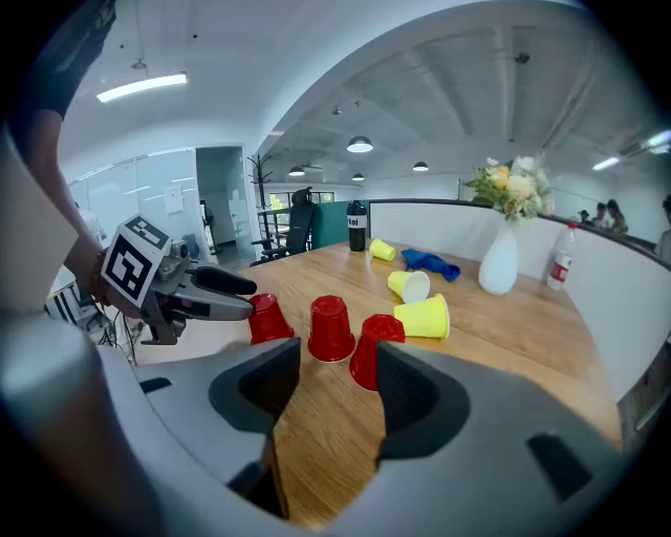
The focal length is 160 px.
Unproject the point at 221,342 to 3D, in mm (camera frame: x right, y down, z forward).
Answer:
(-206, 137, 228)

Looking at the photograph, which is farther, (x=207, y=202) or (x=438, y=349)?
(x=207, y=202)

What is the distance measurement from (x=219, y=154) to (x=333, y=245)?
3.57m

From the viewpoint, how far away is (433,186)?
180.17 inches

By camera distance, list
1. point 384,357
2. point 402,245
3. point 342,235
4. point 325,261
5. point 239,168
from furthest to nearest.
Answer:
point 239,168
point 342,235
point 402,245
point 325,261
point 384,357

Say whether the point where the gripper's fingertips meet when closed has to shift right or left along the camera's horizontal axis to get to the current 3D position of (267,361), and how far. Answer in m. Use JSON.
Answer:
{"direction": "left", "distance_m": 0.023}

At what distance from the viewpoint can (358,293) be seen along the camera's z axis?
0.38m

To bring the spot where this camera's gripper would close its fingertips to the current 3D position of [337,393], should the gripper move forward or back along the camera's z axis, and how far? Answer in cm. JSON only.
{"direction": "forward", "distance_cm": 5.4}

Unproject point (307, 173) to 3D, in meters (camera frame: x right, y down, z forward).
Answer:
(-1.053, -3.254, 5.088)

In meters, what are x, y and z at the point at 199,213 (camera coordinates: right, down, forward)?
(-2.443, -0.924, 2.206)

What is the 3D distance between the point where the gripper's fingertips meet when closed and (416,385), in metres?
0.07

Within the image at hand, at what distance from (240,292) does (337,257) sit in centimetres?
42.2

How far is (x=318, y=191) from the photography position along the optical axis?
17.733ft

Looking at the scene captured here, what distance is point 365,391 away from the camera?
16.1 centimetres

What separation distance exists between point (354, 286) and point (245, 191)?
3.16 metres

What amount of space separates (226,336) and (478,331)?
461mm

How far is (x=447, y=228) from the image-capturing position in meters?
0.59

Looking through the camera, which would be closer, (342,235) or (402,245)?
(402,245)

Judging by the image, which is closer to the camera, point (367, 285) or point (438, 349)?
point (438, 349)

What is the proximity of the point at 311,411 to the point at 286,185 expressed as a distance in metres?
5.87

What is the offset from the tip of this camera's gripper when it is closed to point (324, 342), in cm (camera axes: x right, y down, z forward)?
(-1.0, 5.0, 9.3)

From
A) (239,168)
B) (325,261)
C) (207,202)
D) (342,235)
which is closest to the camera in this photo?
(325,261)

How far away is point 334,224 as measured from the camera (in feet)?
3.98

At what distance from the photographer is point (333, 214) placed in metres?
1.20

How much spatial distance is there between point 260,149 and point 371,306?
125.27 inches

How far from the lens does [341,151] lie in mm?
4640

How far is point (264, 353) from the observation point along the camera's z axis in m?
0.06
